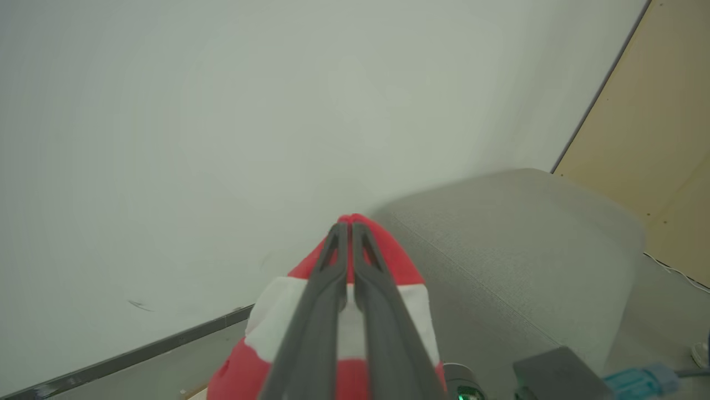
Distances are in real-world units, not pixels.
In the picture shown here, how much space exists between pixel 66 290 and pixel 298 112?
0.492 metres

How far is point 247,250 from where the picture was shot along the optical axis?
2.017 ft

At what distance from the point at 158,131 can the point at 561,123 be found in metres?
1.821

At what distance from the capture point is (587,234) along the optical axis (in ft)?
2.538

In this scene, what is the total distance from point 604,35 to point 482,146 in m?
0.951

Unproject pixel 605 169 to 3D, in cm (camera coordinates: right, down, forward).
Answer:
(150.9, -14.7, 155.5)

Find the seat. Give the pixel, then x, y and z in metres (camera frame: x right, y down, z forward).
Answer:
(526, 250), at (0.397, 0.131, 0.612)

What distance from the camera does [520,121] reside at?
1115mm

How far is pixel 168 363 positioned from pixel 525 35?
1.307 metres

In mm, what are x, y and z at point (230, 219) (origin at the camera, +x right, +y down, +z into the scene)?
(-246, 53, 546)

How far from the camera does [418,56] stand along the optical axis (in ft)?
2.002

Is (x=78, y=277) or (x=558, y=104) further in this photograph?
(x=558, y=104)

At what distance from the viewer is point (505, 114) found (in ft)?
3.296

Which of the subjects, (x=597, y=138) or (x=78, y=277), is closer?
(x=78, y=277)

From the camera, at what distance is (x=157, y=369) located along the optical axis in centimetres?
57.9

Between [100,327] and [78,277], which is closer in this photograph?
[78,277]

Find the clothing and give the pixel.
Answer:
(408, 260)

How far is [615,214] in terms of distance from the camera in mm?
1006

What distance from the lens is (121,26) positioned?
31.0 cm
